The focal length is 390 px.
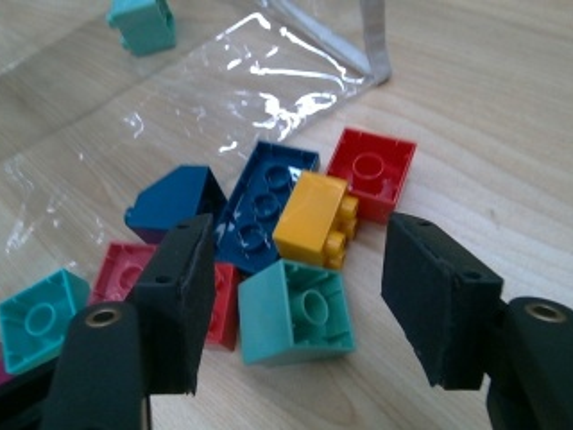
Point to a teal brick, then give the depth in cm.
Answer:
[296, 312], 13.9 cm

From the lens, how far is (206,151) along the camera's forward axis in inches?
8.18

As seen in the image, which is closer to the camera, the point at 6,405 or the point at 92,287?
the point at 6,405

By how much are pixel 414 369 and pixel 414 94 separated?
136mm

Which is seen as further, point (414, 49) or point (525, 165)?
point (414, 49)

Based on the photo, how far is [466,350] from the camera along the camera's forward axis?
7.4cm

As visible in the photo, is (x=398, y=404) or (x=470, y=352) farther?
(x=398, y=404)

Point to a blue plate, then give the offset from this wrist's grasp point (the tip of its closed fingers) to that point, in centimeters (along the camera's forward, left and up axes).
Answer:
(262,205), offset (6.4, 1.5, 1.1)

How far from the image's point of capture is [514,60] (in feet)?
0.679

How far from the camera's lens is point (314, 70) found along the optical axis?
22.3 centimetres

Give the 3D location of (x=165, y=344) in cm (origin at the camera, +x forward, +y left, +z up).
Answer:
(6.9, 2.2, -2.3)

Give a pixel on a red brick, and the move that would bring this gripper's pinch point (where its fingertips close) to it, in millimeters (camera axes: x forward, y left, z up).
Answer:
(373, 169), offset (58, -34, 26)

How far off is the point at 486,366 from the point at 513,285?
3.79 inches

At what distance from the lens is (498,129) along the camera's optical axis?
0.619 feet

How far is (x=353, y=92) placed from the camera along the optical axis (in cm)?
21.1

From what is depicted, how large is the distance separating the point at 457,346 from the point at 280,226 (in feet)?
0.273

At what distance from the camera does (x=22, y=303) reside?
0.159 meters

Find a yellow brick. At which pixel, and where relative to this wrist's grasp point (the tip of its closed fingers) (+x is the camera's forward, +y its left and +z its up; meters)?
(317, 217), offset (0.034, -0.008, 0.006)

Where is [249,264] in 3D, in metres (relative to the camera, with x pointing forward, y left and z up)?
(0.162, 0.016, -0.021)

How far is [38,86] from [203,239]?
243 mm

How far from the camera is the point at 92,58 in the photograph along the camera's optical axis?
261 millimetres
